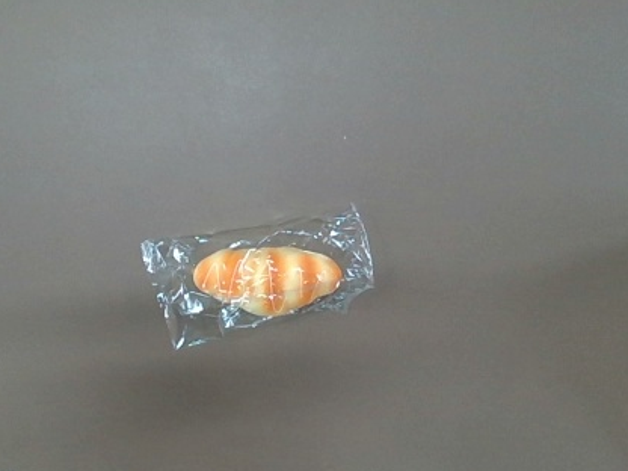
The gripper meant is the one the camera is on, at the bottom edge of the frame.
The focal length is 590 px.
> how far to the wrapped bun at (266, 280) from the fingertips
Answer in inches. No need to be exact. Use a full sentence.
From the end effector fingertips to the wrapped bun at (266, 280) it is 14in.
